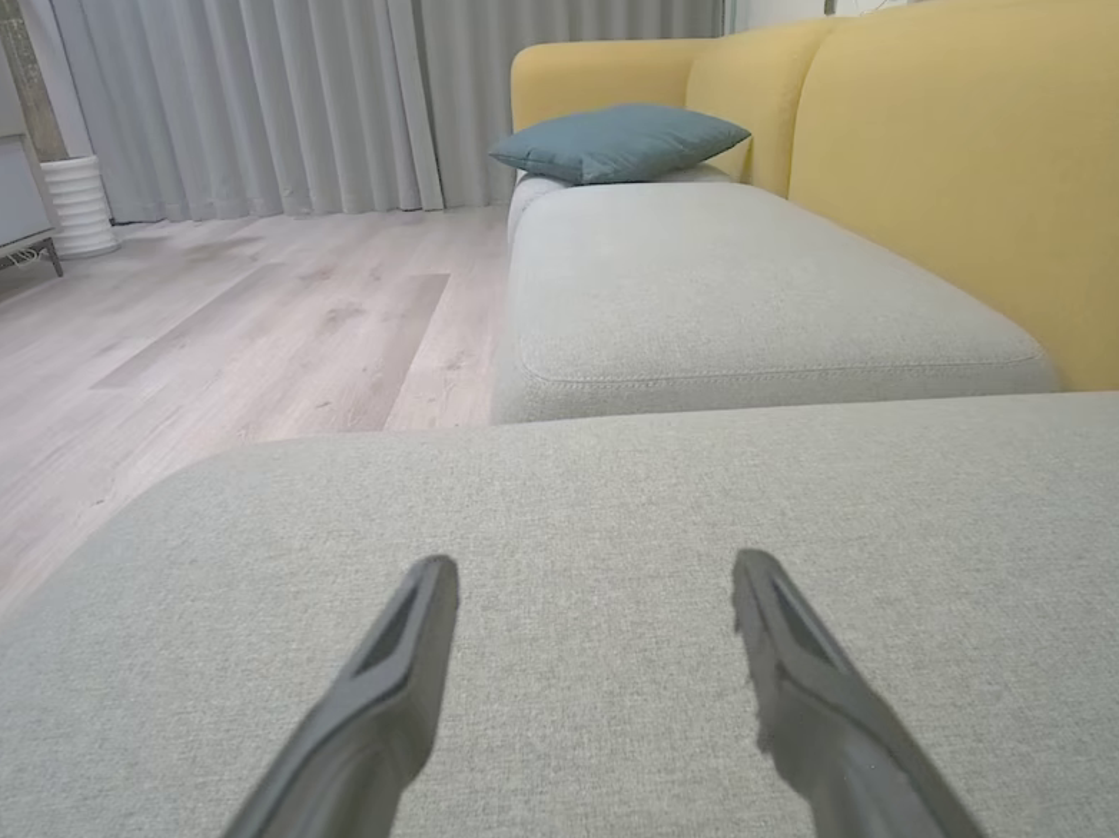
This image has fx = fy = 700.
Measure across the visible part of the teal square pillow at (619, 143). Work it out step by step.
Actual size ~ 65.7 cm
Edge pixels: (491, 155), (748, 132)
Apparent size = sqrt((748 - 491)**2 + (155 - 132)**2) = 258 px
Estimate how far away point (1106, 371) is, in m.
0.68
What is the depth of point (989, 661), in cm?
26.2
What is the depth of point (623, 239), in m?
0.99
